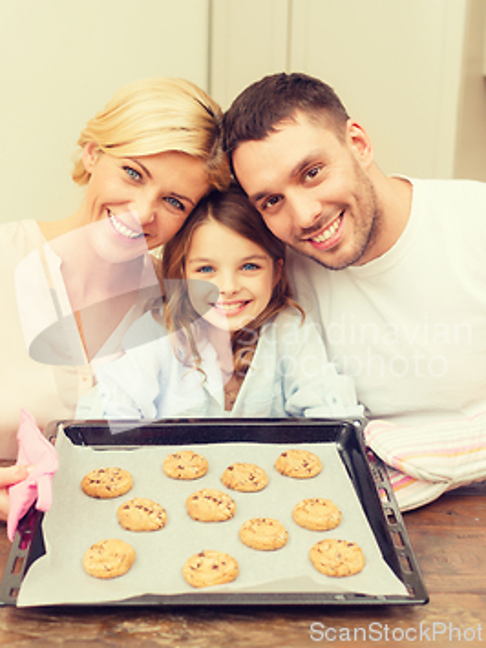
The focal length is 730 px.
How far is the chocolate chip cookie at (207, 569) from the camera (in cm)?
88.1
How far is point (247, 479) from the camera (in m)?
1.111
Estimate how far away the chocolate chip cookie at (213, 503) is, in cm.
103.8
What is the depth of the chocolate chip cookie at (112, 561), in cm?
90.1
